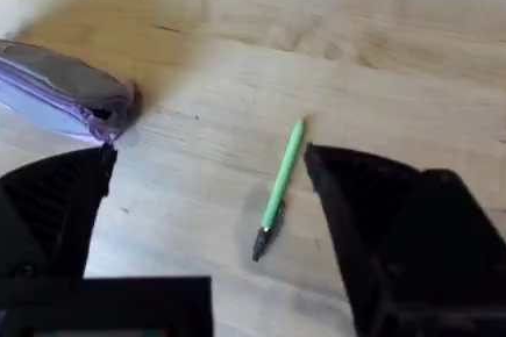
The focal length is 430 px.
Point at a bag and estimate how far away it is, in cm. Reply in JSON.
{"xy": [38, 87], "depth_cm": 41.4}
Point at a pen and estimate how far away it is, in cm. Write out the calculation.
Location: (280, 186)
Endpoints: (258, 260), (303, 120)
Size in pixels = √((303 - 258)² + (260 - 120)²) = 147 px
Real size ≈ 14.7 cm
Distance from the camera = focal length × real size / size in pixels = 430 × 14.7 / 147 = 43.0 cm
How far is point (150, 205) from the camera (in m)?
0.463
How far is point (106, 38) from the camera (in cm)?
51.7
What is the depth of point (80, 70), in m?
0.450
